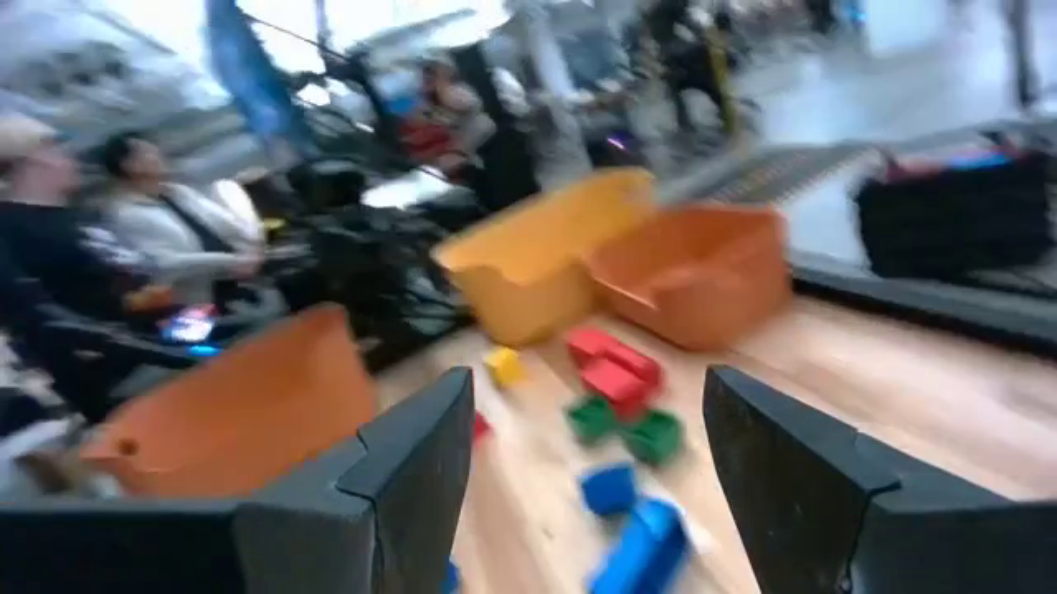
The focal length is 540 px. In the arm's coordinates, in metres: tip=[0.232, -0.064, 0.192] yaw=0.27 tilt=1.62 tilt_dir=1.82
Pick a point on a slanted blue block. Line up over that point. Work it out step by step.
Slanted blue block: pixel (606, 485)
Where the gripper would land: below the picture
Offset right in the picture ≈ -0.028 m
Offset up in the picture ≈ 0.184 m
Picture right, in the arm's axes = (cos(yaw), sin(yaw)) = (cos(0.27), sin(0.27)) = (0.964, 0.267)
Picture up, in the arm's axes = (-sin(yaw), cos(yaw)) = (-0.267, 0.964)
Move = offset right × picture right + offset up × picture up = -0.028 × (0.964, 0.267) + 0.184 × (-0.267, 0.964) = (-0.076, 0.170) m
Target = tip + move = (0.232, -0.064) + (-0.076, 0.170) = (0.156, 0.106) m
Distance to move = √((-0.076)² + 0.170²) = 0.186 m
Lined up before the move (within 0.02 m)? 0.186 ≥ 0.02, so no
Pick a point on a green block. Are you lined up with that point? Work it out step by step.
Green block: pixel (651, 436)
Where the gripper would land: below the picture
Offset right in the picture ≈ 0.008 m
Offset up in the picture ≈ 0.227 m
Picture right, in the arm's axes = (cos(yaw), sin(yaw)) = (cos(0.27), sin(0.27)) = (0.964, 0.267)
Picture up, in the arm's axes = (-sin(yaw), cos(yaw)) = (-0.267, 0.964)
Move = offset right × picture right + offset up × picture up = 0.008 × (0.964, 0.267) + 0.227 × (-0.267, 0.964) = (-0.053, 0.221) m
Target = tip + move = (0.232, -0.064) + (-0.053, 0.221) = (0.179, 0.157) m
Distance to move = √((-0.053)² + 0.221²) = 0.227 m
Lined up (within 0.02 m)? 0.227 ≥ 0.02, so no
